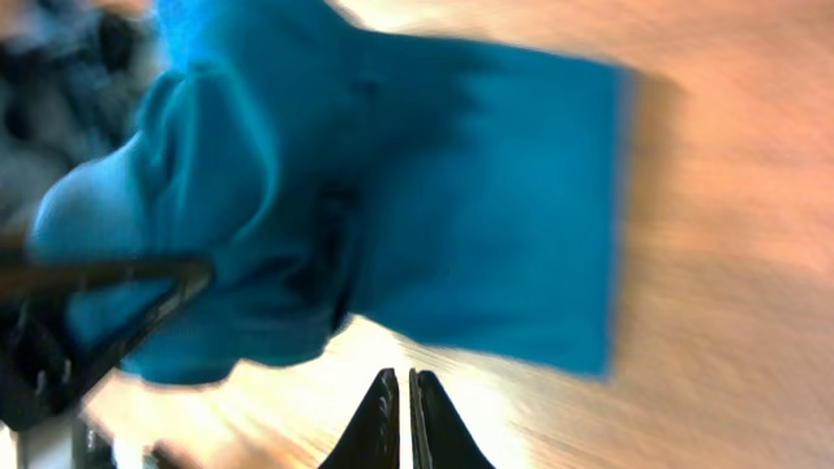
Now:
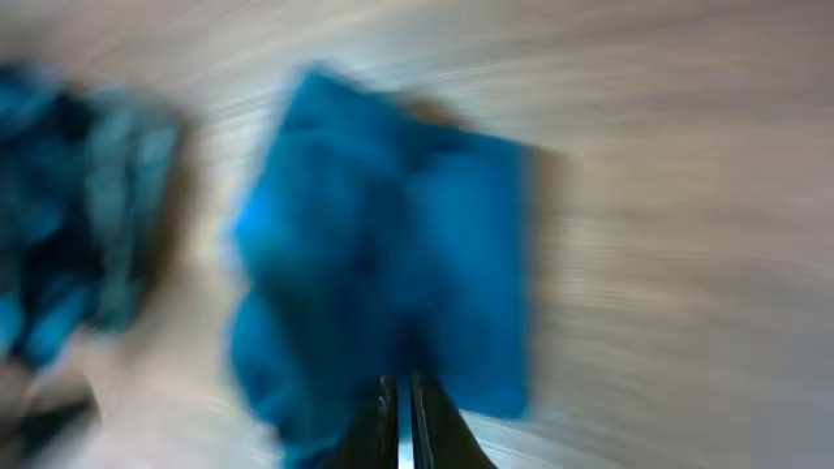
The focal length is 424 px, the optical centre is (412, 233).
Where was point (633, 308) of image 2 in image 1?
[754, 261]
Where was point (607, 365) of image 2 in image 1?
[713, 325]
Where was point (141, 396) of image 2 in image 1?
hidden
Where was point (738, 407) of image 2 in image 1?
out of view
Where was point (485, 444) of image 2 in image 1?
[558, 402]
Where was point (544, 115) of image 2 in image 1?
[654, 32]
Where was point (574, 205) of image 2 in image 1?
[686, 141]
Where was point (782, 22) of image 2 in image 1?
out of view
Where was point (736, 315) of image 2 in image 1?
out of view
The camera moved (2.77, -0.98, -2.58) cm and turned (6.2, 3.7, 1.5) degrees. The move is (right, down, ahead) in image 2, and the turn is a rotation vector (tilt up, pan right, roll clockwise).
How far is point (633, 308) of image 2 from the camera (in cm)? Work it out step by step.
Match in image 1: (754, 261)
Lens distortion: small
Corrected for the turn = (754, 261) rotated by (-6.2, -3.7, -1.5) degrees = (716, 297)
Parallax in x = 716 - 633 = 83 px
Pixels from centre = 716 - 412 = 304 px
Depth = (focal length × move right - pixels from centre × move ahead) / parallax = (424 × 2.77 - 304 × (-2.58)) / 83 = (1174.48 - (-784.32)) / 83 = 1958.8 / 83 = 23.6 cm
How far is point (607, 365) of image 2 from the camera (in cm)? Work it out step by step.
Match in image 1: (713, 325)
Lens distortion: small
Corrected for the turn = (713, 325) rotated by (-6.2, -3.7, -1.5) degrees = (684, 362)
Parallax in x = 684 - 607 = 77 px
Pixels from centre = 684 - 412 = 272 px
Depth = (focal length × move right - pixels from centre × move ahead) / parallax = (424 × 2.77 - 272 × (-2.58)) / 77 = (1174.48 - (-701.76)) / 77 = 1876.24 / 77 = 24.4 cm
